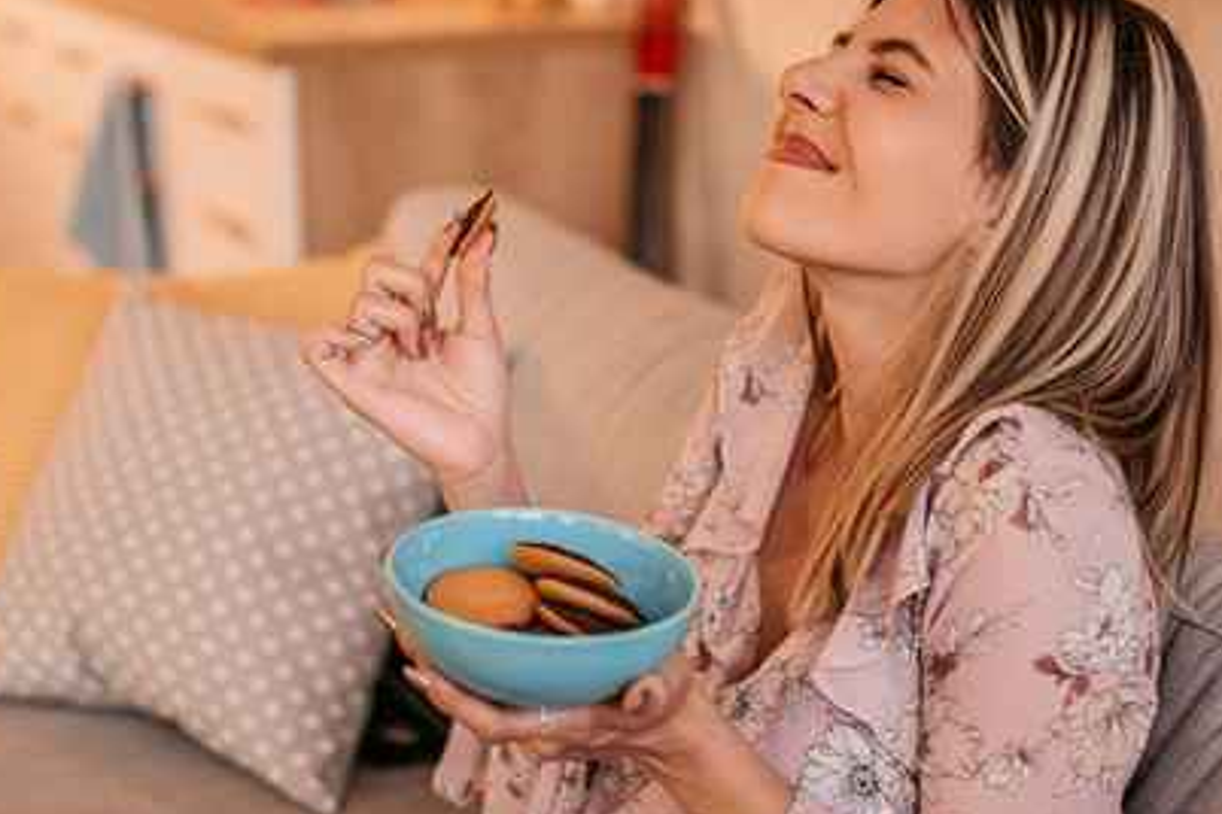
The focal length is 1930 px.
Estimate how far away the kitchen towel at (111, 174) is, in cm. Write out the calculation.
Edge pixels: (116, 83), (133, 272)
Physical size ≈ 32.9 cm
Size in the image = √((133 − 116)² + (272 − 83)²) = 190 px
Depth = focal length × physical size / size in the image = 1930 × 32.9 / 190 = 334.2 cm
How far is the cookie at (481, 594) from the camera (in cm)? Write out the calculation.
Edge pixels: (428, 584), (539, 609)
Physical size ≈ 5.6 cm
Size in the image = √((539 − 428)² + (609 − 584)²) = 114 px
Depth = focal length × physical size / size in the image = 1930 × 5.6 / 114 = 94.8 cm
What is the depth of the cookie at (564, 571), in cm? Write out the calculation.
Edge pixels: (510, 556), (615, 579)
Physical size ≈ 5.5 cm
Size in the image = √((615 − 510)² + (579 − 556)²) = 107 px
Depth = focal length × physical size / size in the image = 1930 × 5.5 / 107 = 99.2 cm
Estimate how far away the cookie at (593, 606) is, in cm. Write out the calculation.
Edge pixels: (535, 591), (640, 618)
Physical size ≈ 5.3 cm
Size in the image = √((640 − 535)² + (618 − 591)²) = 108 px
Depth = focal length × physical size / size in the image = 1930 × 5.3 / 108 = 94.7 cm
